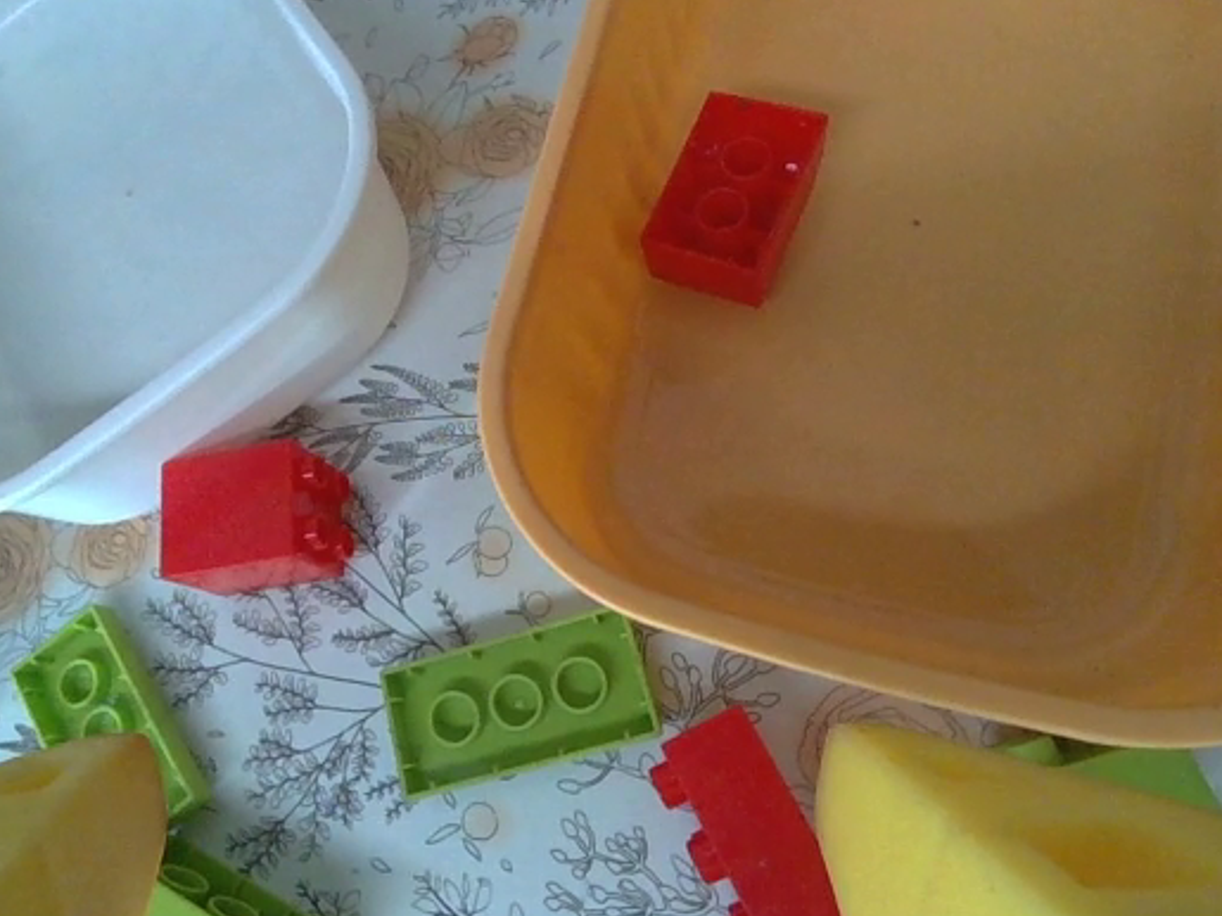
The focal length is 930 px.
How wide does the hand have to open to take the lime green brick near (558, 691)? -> 29 millimeters
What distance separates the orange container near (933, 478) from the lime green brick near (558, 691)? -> 103 millimeters
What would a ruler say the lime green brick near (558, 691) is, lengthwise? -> 63 millimeters
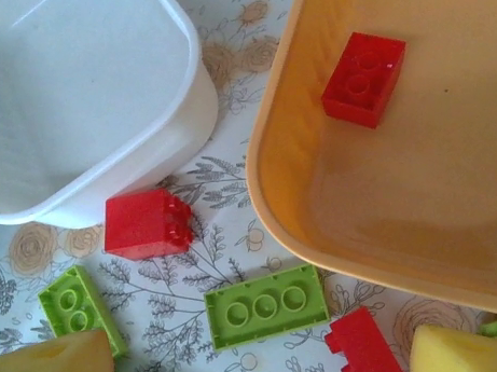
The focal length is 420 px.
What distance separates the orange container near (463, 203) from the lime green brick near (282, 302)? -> 108 millimeters
